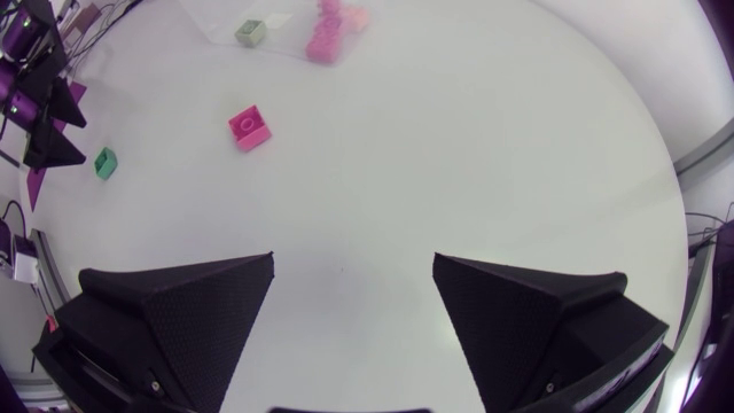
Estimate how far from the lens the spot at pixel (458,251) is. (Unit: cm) 20.5 centimetres
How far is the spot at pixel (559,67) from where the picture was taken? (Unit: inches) 10.9 inches
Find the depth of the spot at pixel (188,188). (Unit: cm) 22.9 centimetres
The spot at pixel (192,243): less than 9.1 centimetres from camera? Nope
